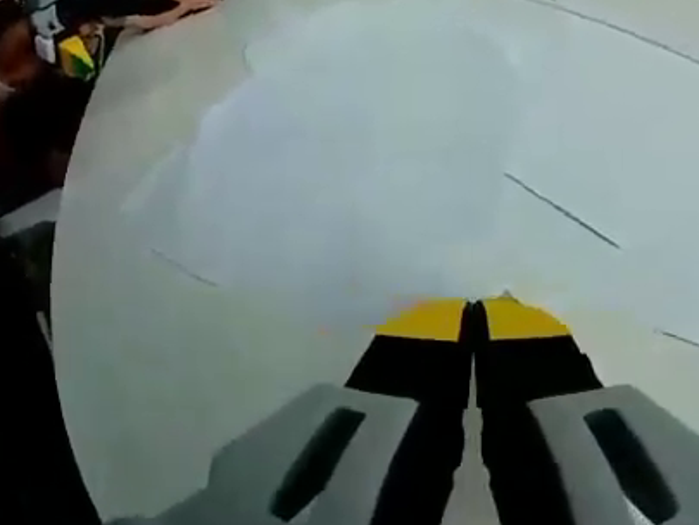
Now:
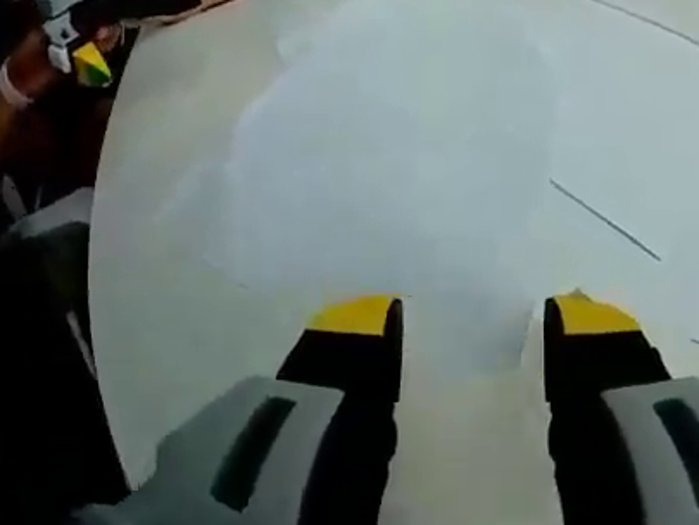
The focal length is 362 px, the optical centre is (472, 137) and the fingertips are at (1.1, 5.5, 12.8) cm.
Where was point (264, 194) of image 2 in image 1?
[223, 190]
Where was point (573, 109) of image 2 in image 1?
[537, 110]
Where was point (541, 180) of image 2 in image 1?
[501, 178]
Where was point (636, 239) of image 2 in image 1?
[599, 233]
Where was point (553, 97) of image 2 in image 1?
[517, 98]
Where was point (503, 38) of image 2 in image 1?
[469, 44]
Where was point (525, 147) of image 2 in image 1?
[487, 147]
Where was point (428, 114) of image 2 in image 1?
[390, 114]
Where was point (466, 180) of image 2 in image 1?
[425, 177]
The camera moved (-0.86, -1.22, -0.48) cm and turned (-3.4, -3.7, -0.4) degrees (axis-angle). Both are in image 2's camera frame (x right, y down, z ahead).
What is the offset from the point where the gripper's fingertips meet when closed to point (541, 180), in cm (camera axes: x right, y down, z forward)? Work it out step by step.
In image 1: (501, 178)
Lens distortion: small
Corrected for the turn = (501, 178) rotated by (3.4, 3.7, 0.4) degrees = (524, 157)
Shift in y = 157 − 180 = -23 px
Pixels from centre = 157 − 137 = 20 px
Depth = (focal length × move down − pixels from centre × move ahead) ÷ shift = (362 × (-1.22) − 20 × (-0.48)) ÷ (-23) = (-441.64 − (-9.6)) ÷ (-23) = -432.04 ÷ (-23) = 18.8 cm
Right of the camera = (x − centre x) × depth ÷ focal length = (541 − 472) × 18.8 ÷ 362 = 3.6 cm
Down from the camera = (y − centre y) × depth ÷ focal length = (180 − 137) × 18.8 ÷ 362 = 2.2 cm
From the fingertips = (right, down, depth) − fingertips = (3.6, 2.2, 18.8) − (1.1, 5.5, 12.8) = (2.5, -3.3, 6.0) cm
Between the fingers? no
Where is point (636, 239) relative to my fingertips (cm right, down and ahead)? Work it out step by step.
In image 1: (599, 233)
Lens distortion: too large to triangulate
Depth by eye ≈ 15.7 cm
Right of the camera ≈ 7.9 cm
Down from the camera ≈ 4.9 cm
From the fingertips = (right, down, depth) − fingertips = (7.9, 4.9, 15.7) − (1.1, 5.5, 12.8) = (6.8, -0.6, 2.9) cm
Between the fingers? no
